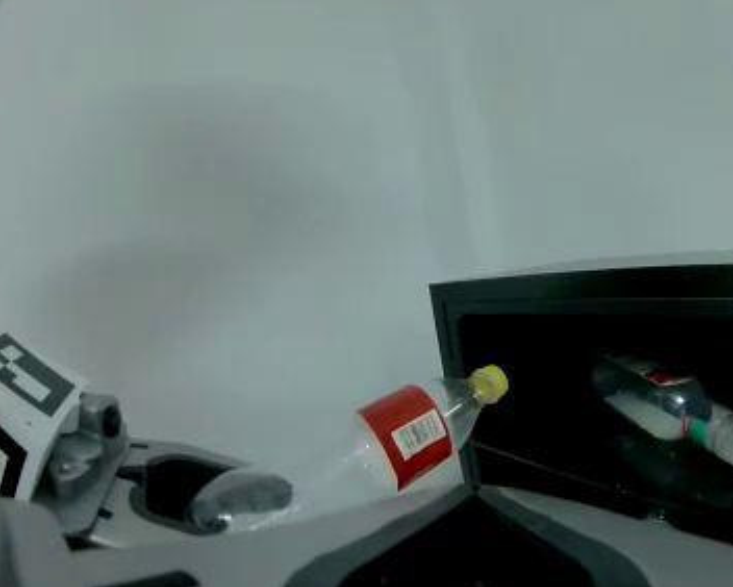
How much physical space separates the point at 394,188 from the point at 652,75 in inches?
22.18

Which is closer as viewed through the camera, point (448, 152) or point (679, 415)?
point (679, 415)

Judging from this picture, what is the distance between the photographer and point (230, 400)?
555mm

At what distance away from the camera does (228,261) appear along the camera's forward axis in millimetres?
577

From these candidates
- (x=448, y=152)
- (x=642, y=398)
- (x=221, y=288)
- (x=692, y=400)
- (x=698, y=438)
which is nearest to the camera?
(x=698, y=438)

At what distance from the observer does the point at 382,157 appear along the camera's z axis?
0.730 metres

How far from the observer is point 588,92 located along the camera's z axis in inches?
16.55

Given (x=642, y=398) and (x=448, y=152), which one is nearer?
(x=642, y=398)

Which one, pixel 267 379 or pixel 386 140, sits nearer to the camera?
pixel 267 379

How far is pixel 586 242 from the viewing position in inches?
18.58

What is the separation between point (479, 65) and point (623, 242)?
50.9 cm

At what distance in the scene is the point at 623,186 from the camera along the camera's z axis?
39.6 cm

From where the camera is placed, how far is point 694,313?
0.119 metres

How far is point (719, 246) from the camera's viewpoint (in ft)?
0.886

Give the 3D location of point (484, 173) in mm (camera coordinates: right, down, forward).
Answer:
(240, -269, 642)

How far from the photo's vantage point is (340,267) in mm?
674

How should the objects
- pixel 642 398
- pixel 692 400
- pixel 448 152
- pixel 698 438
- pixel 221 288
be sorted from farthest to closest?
pixel 448 152 → pixel 221 288 → pixel 642 398 → pixel 692 400 → pixel 698 438

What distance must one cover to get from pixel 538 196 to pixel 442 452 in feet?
1.795

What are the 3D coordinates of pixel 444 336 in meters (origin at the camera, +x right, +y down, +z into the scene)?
(0.081, 0.045, 0.327)

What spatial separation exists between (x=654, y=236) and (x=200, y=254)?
75.3 centimetres

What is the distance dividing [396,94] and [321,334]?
60.4 cm

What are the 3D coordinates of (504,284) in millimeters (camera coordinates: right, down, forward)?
(116, -10, 250)

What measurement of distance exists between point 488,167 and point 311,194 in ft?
1.232
